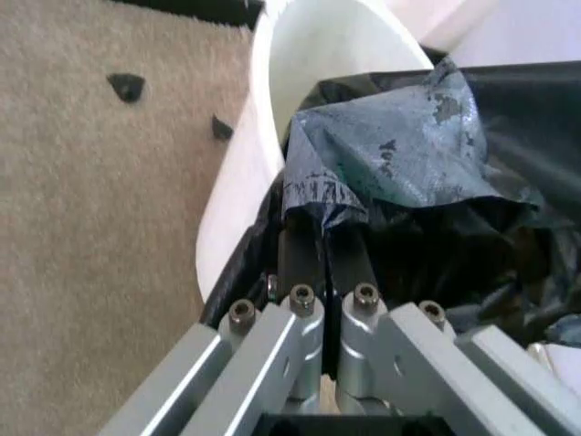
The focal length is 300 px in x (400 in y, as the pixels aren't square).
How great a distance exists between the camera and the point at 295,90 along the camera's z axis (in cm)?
33.6

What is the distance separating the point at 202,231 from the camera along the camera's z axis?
1.225 ft

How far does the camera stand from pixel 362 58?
1.082 ft

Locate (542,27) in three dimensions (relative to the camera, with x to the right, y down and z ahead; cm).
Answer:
(62.2, -35.2, 72.9)

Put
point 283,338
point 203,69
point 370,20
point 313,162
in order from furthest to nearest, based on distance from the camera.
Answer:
point 203,69 → point 370,20 → point 313,162 → point 283,338

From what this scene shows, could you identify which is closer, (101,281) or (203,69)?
(101,281)

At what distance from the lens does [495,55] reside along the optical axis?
2.667 ft

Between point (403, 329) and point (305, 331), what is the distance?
0.03 m

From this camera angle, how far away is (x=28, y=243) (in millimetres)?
317

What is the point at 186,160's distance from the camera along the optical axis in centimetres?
44.3

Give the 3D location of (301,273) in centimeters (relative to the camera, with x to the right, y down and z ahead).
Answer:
(0.4, 1.5, 10.4)

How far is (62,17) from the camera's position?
0.41 m

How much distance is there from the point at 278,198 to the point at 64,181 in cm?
34.4

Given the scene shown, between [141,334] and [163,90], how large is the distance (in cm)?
27.5

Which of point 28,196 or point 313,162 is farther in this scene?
point 28,196

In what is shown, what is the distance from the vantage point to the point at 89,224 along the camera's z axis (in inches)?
13.91

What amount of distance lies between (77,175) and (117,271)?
10.4cm

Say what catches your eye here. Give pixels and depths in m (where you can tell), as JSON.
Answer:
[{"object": "bag", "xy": [409, 135], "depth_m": 0.138}, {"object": "bin wall", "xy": [272, 108]}]
